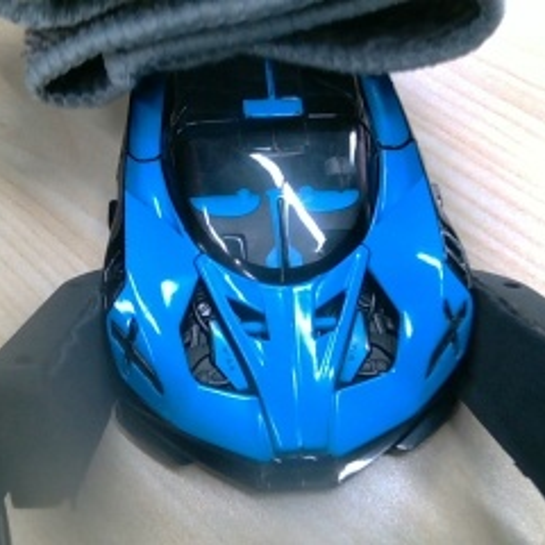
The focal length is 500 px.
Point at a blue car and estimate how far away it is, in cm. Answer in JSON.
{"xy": [287, 275], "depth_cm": 7.9}
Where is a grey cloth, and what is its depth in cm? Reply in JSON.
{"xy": [101, 42], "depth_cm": 9.2}
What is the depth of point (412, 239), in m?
0.08
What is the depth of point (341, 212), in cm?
8.3
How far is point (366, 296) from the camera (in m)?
0.08
